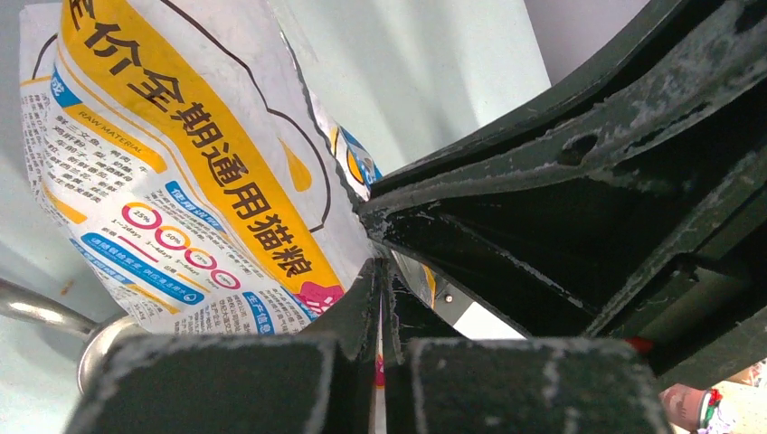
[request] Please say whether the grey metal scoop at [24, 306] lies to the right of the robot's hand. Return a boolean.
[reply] False
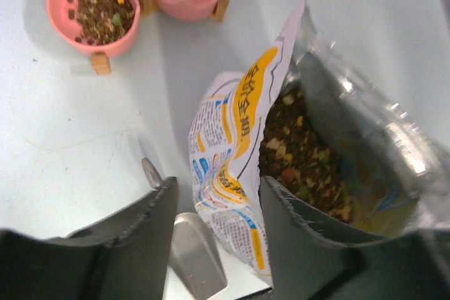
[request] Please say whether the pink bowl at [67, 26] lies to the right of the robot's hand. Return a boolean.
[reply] False
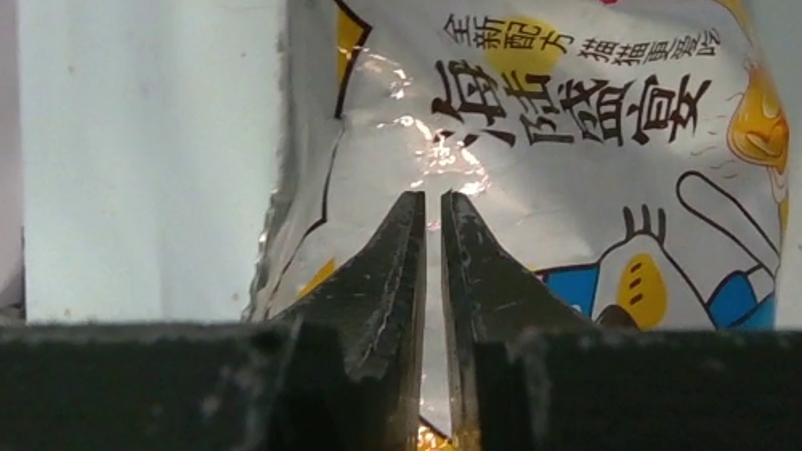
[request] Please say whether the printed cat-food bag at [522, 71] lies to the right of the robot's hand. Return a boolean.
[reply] True
